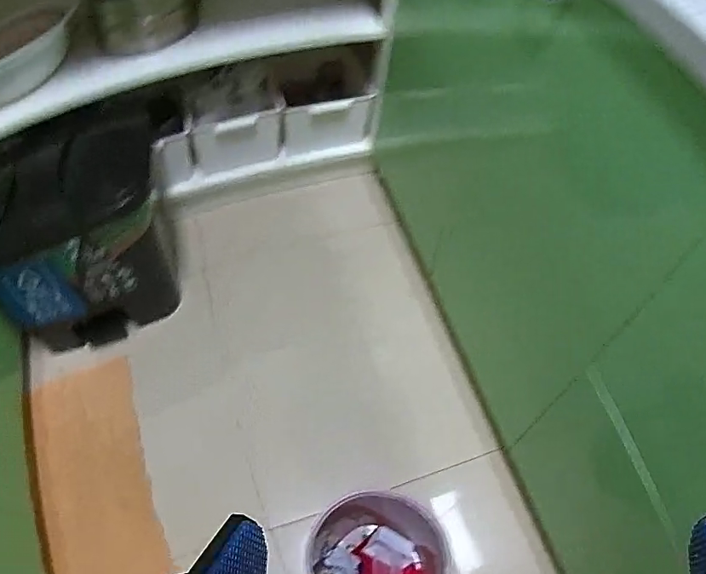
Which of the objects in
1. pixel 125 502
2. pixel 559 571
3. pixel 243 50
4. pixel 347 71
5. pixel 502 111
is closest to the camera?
pixel 502 111

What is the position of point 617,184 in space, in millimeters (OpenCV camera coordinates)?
(252, -110, 466)

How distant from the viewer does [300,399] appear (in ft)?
3.295

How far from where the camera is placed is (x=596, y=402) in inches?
22.88

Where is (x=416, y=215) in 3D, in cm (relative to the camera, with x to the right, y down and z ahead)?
(12.8, -15.0, 109.5)

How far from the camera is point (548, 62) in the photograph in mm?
527

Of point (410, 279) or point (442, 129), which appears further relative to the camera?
point (410, 279)

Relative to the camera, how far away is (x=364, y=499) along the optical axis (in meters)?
0.744

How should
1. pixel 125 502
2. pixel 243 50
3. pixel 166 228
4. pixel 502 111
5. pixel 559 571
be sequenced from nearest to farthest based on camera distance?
pixel 502 111, pixel 559 571, pixel 125 502, pixel 243 50, pixel 166 228

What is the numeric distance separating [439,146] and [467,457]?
57.7 centimetres

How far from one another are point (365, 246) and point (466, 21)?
24.24 inches

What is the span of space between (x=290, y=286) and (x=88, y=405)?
1.675 ft

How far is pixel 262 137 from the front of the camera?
116.7 centimetres

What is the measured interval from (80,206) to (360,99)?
2.132ft

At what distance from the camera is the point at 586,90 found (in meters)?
0.475

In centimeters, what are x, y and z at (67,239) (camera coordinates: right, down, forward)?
(-48.6, -9.7, 79.4)

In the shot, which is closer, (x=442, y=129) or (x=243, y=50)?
(x=442, y=129)

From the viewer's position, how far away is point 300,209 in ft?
4.183

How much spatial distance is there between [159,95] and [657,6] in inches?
42.71

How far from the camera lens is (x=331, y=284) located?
3.785ft

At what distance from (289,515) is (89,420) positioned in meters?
0.471

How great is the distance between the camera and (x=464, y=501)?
35.10 inches

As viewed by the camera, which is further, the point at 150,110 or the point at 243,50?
the point at 150,110
